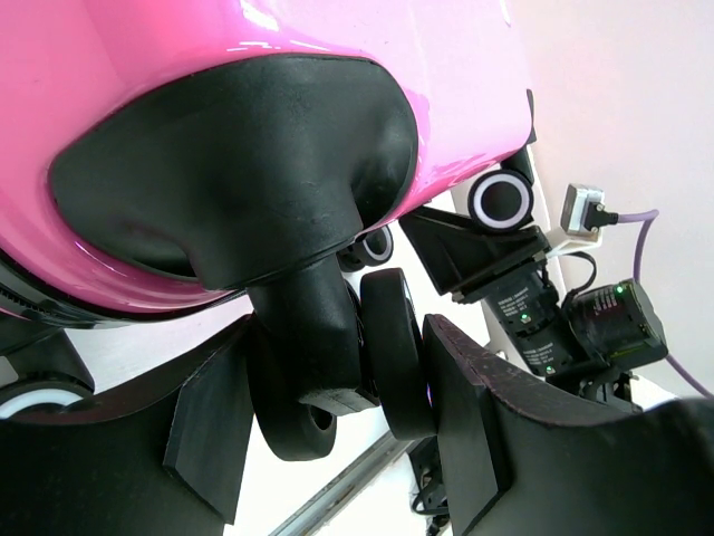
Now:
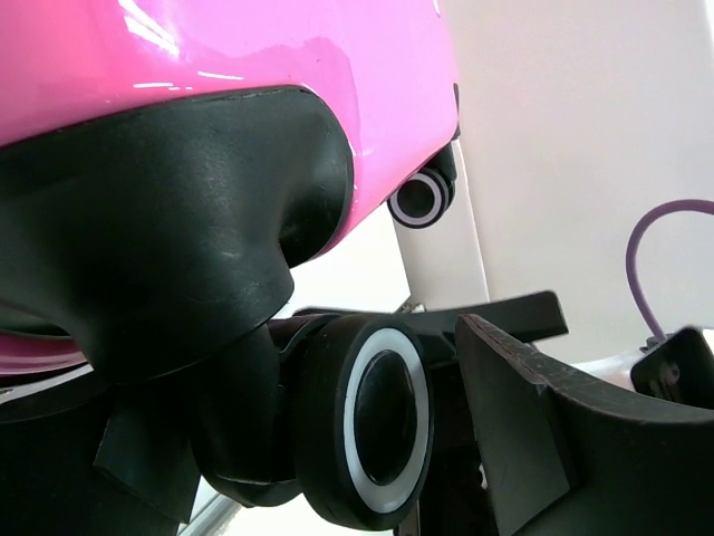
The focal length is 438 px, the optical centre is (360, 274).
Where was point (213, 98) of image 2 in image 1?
moved
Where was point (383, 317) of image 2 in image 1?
moved
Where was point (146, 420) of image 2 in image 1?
on the gripper
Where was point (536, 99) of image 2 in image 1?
[624, 129]
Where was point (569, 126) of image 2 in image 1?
[666, 154]
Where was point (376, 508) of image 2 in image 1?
moved
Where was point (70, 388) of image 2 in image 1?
on the gripper
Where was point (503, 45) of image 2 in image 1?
[584, 78]
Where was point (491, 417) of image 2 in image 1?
on the gripper
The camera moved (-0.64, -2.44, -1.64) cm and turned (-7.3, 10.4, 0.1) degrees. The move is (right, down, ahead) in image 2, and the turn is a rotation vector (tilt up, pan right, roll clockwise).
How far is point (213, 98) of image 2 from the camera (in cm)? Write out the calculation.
Same point in image 1: it moved, so can't triangulate
Depth ≈ 6.3 cm
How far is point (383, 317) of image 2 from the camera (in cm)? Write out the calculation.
Same point in image 1: it moved, so can't triangulate
Depth ≈ 11.6 cm
